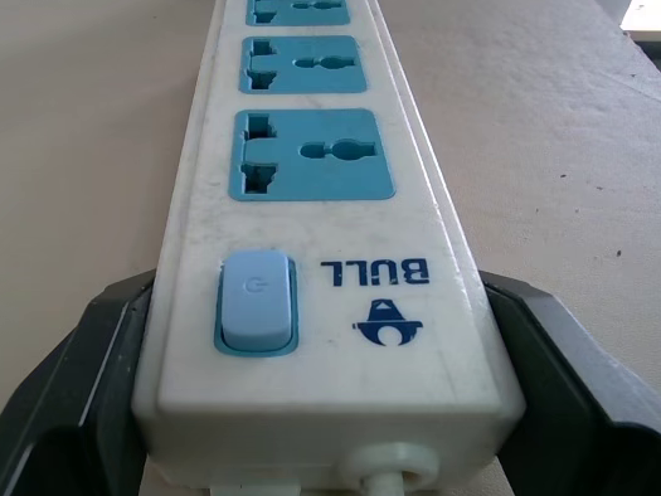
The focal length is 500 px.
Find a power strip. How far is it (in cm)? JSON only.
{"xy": [324, 350], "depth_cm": 7.3}
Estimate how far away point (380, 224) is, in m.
0.090
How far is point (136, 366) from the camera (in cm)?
7.4
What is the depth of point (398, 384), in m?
0.069
